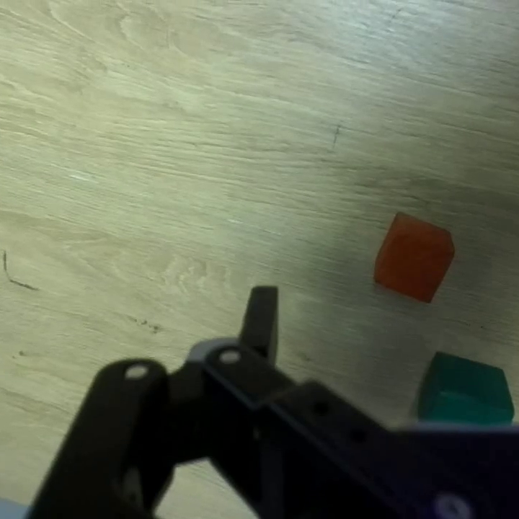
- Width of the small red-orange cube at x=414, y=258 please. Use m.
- Around 0.045 m
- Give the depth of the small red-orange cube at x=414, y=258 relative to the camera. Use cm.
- Around 33.7 cm
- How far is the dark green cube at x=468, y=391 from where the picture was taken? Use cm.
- Around 35.6 cm
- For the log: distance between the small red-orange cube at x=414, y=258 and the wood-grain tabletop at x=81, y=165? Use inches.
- Around 9.7 in
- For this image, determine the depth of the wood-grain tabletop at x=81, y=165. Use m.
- Around 0.384 m
